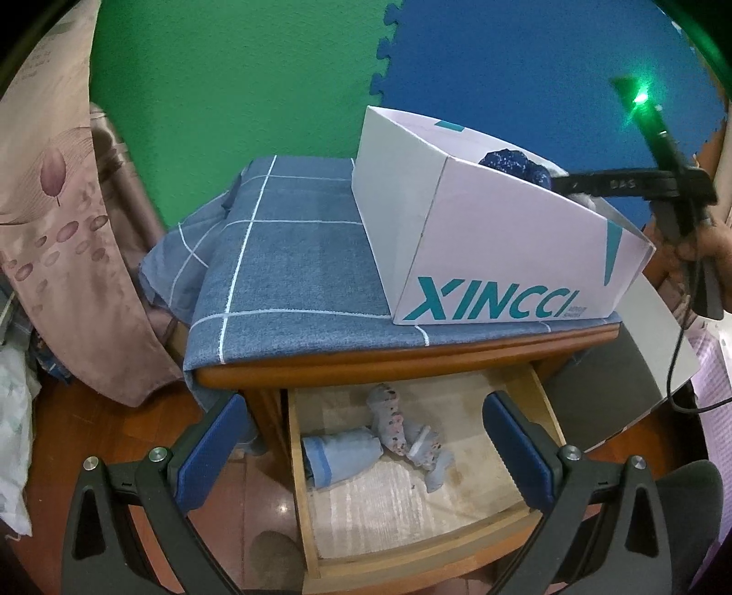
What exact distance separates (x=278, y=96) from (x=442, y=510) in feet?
2.289

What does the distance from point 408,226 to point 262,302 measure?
0.105 m

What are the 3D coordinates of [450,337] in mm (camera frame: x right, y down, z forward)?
(58, 18, 183)

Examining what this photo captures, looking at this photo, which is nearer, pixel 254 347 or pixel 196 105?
pixel 254 347

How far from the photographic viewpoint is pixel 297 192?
1.012 ft

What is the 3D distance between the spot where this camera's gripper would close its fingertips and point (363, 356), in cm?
4.3

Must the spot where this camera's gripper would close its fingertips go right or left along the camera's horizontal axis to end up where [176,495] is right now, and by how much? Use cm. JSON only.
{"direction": "left", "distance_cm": 5.1}

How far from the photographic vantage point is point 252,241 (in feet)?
0.750

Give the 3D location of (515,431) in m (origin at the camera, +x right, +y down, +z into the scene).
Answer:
(0.051, 0.041, 0.079)

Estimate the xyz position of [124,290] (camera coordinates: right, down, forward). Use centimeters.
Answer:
(-44.5, -3.7, 38.1)

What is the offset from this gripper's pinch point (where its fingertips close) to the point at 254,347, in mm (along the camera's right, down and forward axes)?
(-63, -14, 22)

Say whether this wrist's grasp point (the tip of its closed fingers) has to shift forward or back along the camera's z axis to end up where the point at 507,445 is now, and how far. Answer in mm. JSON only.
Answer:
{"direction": "back", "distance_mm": 48}

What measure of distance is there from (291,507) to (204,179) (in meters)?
0.694

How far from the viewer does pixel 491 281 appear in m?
0.171

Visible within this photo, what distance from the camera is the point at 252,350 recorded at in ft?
0.498

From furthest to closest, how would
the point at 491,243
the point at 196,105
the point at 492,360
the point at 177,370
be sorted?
the point at 177,370 → the point at 196,105 → the point at 492,360 → the point at 491,243

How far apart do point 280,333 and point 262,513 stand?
51.2 cm

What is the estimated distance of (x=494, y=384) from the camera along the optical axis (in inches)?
17.12

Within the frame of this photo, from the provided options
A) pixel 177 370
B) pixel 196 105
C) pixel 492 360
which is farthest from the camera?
pixel 177 370

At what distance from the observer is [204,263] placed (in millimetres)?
396

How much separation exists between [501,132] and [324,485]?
2.189 feet

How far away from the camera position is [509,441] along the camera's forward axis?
0.082 metres

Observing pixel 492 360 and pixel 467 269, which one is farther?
pixel 492 360

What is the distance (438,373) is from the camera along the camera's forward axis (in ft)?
0.650

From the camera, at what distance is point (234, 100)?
369 millimetres

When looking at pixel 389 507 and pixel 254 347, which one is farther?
pixel 389 507

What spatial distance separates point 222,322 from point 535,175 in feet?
0.783
